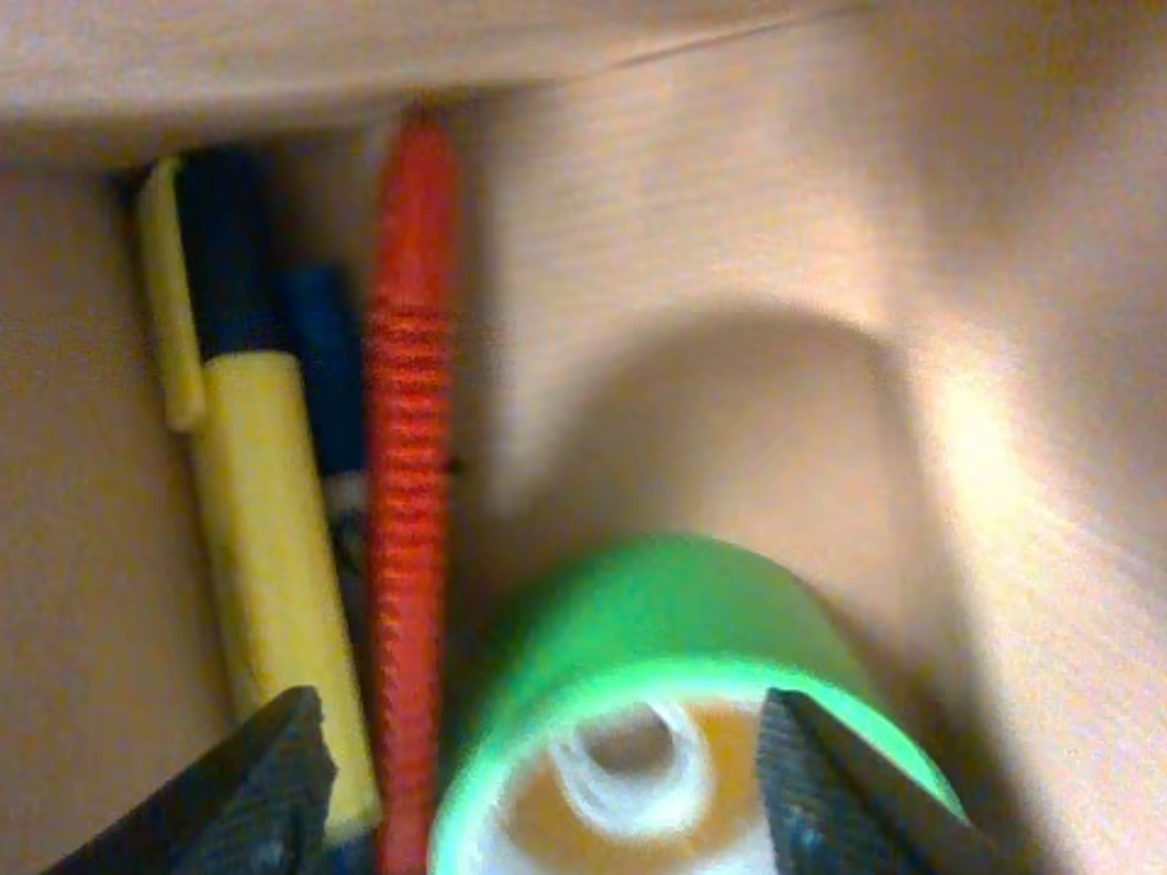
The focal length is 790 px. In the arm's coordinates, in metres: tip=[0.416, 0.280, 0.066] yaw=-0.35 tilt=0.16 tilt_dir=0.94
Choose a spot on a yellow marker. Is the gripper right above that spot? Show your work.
Yellow marker: pixel (276, 561)
Going straight down, the gripper lands at: (534, 510)
Offset right in the picture ≈ -0.041 m
Offset up in the picture ≈ 0.005 m, after correcting for the viewing angle (in raw pixels, the point is below the landing spot)
Picture right, in the arm's axes = (cos(yaw), sin(yaw)) = (cos(-0.35), sin(-0.35)) = (0.939, -0.343)
Picture up, in the arm's axes = (-sin(yaw), cos(yaw)) = (0.343, 0.939)
Move = offset right × picture right + offset up × picture up = -0.041 × (0.939, -0.343) + 0.005 × (0.343, 0.939) = (-0.037, 0.019) m
Target = tip + move = (0.416, 0.280) + (-0.037, 0.019) = (0.379, 0.299) m
Distance to move = √((-0.037)² + 0.019²) = 0.042 m
Lined up (within 0.02 m)? 0.042 ≥ 0.02, so no
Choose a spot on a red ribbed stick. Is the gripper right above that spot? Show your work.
Red ribbed stick: pixel (408, 439)
Going straight down, the gripper lands at: (534, 510)
Offset right in the picture ≈ -0.021 m
Offset up in the picture ≈ 0.023 m
Picture right, in the arm's axes = (cos(yaw), sin(yaw)) = (cos(-0.35), sin(-0.35)) = (0.939, -0.343)
Picture up, in the arm's axes = (-sin(yaw), cos(yaw)) = (0.343, 0.939)
Move = offset right × picture right + offset up × picture up = -0.021 × (0.939, -0.343) + 0.023 × (0.343, 0.939) = (-0.012, 0.029) m
Target = tip + move = (0.416, 0.280) + (-0.012, 0.029) = (0.404, 0.309) m
Distance to move = √((-0.012)² + 0.029²) = 0.031 m
Lined up (within 0.02 m)? 0.031 ≥ 0.02, so no
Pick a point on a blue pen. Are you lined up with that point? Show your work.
Blue pen: pixel (325, 366)
Going straight down, the gripper lands at: (534, 510)
Offset right in the picture ≈ -0.037 m
Offset up in the picture ≈ 0.032 m
Picture right, in the arm's axes = (cos(yaw), sin(yaw)) = (cos(-0.35), sin(-0.35)) = (0.939, -0.343)
Picture up, in the arm's axes = (-sin(yaw), cos(yaw)) = (0.343, 0.939)
Move = offset right × picture right + offset up × picture up = -0.037 × (0.939, -0.343) + 0.032 × (0.343, 0.939) = (-0.024, 0.043) m
Target = tip + move = (0.416, 0.280) + (-0.024, 0.043) = (0.392, 0.323) m
Distance to move = √((-0.024)² + 0.043²) = 0.049 m
Lined up (within 0.02 m)? 0.049 ≥ 0.02, so no
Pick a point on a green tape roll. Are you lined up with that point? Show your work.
Green tape roll: pixel (666, 647)
Going straight down, the gripper lands at: (534, 510)
Offset right in the picture ≈ 0.020 m
Offset up in the picture ≈ -0.008 m
Picture right, in the arm's axes = (cos(yaw), sin(yaw)) = (cos(-0.35), sin(-0.35)) = (0.939, -0.343)
Picture up, in the arm's axes = (-sin(yaw), cos(yaw)) = (0.343, 0.939)
Move = offset right × picture right + offset up × picture up = 0.020 × (0.939, -0.343) + (-0.008) × (0.343, 0.939) = (0.016, -0.014) m
Target = tip + move = (0.416, 0.280) + (0.016, -0.014) = (0.432, 0.266) m
Distance to move = √(0.016² + (-0.014)²) = 0.021 m
Lined up (within 0.02 m)? 0.021 ≥ 0.02, so no
